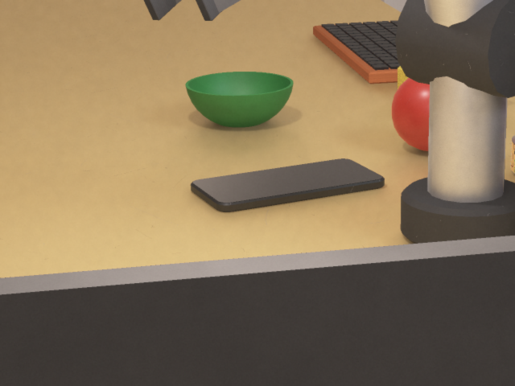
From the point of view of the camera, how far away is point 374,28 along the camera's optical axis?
5.715ft

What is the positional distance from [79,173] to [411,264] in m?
0.642

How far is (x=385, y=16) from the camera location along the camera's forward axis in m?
1.920

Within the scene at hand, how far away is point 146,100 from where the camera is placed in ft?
4.782

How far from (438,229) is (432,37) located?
0.141 metres

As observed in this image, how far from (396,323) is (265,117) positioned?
2.408 ft

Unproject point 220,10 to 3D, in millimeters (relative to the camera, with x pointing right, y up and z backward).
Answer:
(-21, 103, -742)

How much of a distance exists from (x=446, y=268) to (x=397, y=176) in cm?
56.8

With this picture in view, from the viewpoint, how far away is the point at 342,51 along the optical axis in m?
1.628

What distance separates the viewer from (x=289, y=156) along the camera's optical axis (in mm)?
1234

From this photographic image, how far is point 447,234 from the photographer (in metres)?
0.971

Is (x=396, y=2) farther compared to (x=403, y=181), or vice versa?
(x=396, y=2)

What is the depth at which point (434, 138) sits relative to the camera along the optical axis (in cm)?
98.4

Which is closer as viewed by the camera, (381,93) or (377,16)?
(381,93)

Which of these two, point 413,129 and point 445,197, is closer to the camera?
point 445,197

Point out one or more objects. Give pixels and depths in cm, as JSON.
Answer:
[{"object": "phone", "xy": [286, 185], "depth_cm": 112.1}]

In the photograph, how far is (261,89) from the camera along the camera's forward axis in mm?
1392

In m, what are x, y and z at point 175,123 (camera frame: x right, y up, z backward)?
(-0.084, 0.071, -1.358)
